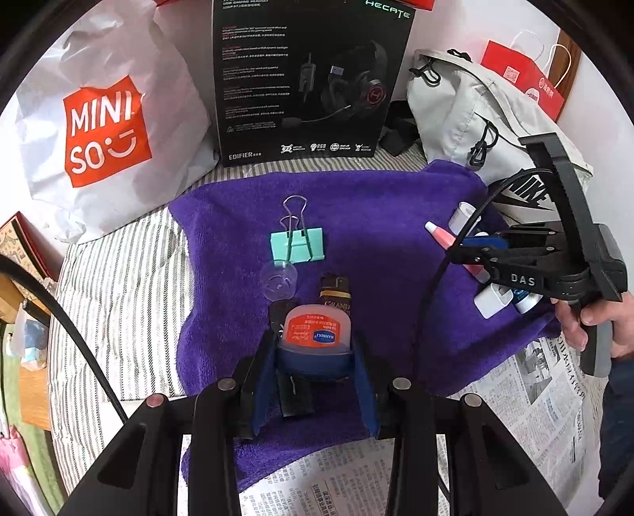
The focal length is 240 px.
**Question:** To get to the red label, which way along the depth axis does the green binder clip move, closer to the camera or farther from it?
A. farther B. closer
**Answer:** B. closer

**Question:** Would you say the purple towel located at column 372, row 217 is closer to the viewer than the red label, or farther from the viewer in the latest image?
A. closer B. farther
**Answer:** B. farther

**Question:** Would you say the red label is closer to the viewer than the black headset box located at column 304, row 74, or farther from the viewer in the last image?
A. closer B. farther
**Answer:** A. closer

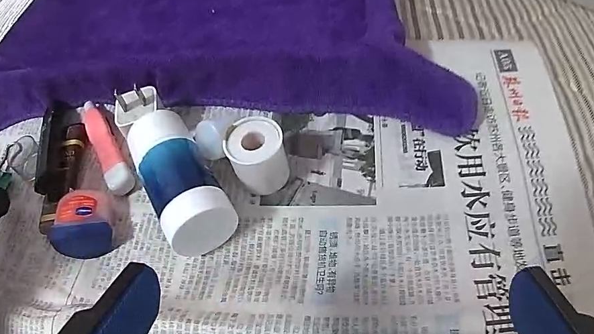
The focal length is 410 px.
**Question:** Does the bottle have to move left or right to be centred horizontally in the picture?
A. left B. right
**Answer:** B. right

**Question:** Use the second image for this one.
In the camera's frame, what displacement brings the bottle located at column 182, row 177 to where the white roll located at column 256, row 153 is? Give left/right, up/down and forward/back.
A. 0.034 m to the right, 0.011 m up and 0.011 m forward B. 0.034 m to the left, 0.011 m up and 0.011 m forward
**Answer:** A. 0.034 m to the right, 0.011 m up and 0.011 m forward

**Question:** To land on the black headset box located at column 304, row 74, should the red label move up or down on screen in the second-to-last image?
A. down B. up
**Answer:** B. up

